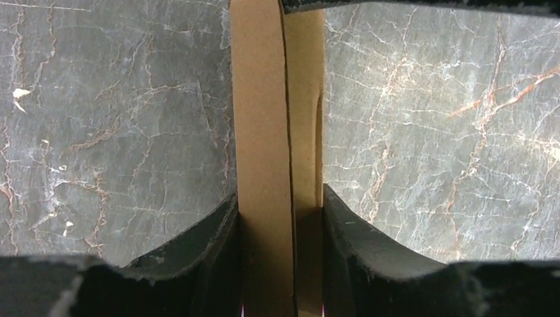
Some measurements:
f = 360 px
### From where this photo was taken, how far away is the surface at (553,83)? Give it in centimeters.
Estimated at 19.8 centimeters.

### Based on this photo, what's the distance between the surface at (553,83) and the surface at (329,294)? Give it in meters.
Close to 0.191 meters.

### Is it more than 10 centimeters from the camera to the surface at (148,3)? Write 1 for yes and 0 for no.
1

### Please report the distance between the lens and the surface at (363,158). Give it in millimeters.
Depth: 199 millimeters.

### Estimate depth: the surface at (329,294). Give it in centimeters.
Roughly 9.9 centimeters from the viewpoint.

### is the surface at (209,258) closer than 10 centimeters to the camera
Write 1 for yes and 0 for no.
1

